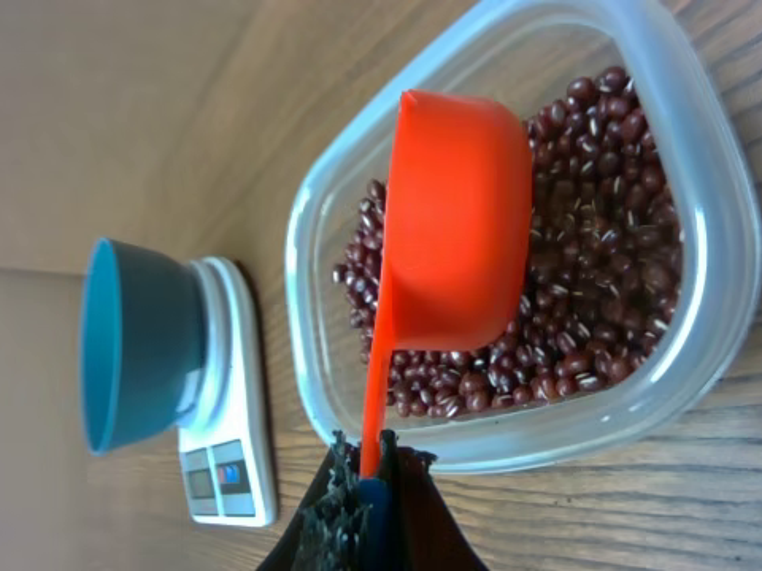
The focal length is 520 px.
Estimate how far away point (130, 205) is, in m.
0.80
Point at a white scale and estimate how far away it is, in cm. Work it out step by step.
Position in the image: (224, 429)
Edges: (203, 259), (233, 524)
Span in pixels = sqrt((233 - 203)**2 + (524 - 259)**2) = 267 px
Physical span ~ 20.9 cm
Distance = focal length * physical span / span in pixels = 520 * 20.9 / 267 = 40.7 cm
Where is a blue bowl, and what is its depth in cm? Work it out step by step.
Position in the image: (143, 316)
Edges: (142, 248), (142, 438)
Span in pixels = 438 - 248 = 190 px
Physical span ~ 14.0 cm
Distance = focal length * physical span / span in pixels = 520 * 14.0 / 190 = 38.3 cm
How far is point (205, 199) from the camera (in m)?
0.54
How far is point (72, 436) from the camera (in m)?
1.02
